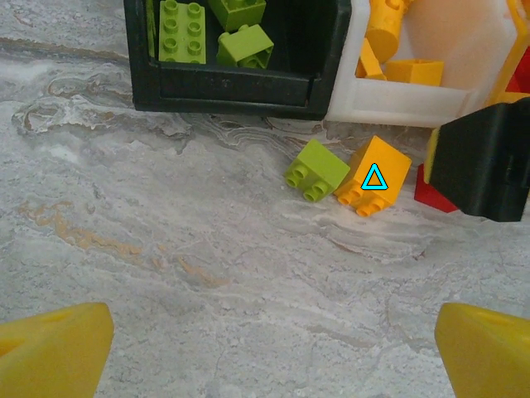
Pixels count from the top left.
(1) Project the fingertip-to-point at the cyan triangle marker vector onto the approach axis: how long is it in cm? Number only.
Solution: 12.7
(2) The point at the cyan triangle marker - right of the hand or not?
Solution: yes
